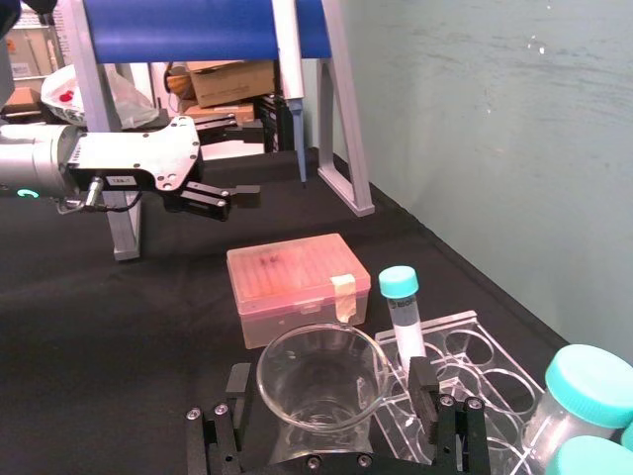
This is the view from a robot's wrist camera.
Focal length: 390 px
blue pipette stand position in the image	[197, 30]
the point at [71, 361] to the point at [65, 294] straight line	103 mm
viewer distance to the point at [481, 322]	369 mm
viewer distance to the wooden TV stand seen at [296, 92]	Not visible
